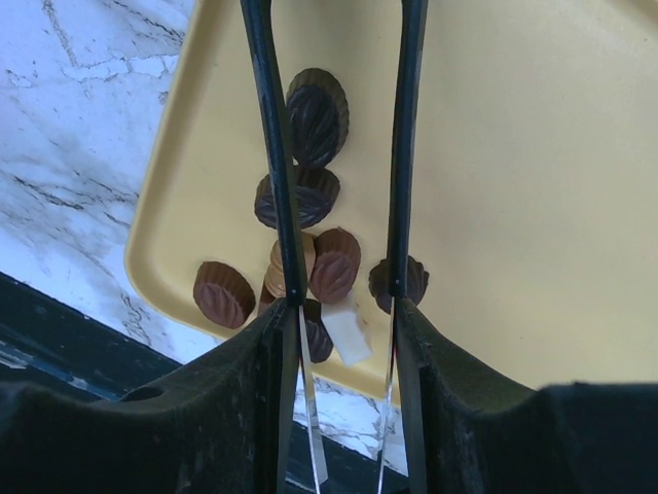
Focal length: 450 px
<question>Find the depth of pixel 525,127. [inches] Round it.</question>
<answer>7 in</answer>
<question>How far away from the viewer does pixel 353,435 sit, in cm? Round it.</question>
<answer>31 cm</answer>
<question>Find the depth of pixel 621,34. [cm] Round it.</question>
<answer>14 cm</answer>
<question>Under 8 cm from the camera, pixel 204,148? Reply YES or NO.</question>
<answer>NO</answer>
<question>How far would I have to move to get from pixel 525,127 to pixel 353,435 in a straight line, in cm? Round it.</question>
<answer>23 cm</answer>
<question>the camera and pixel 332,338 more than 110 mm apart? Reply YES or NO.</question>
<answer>YES</answer>
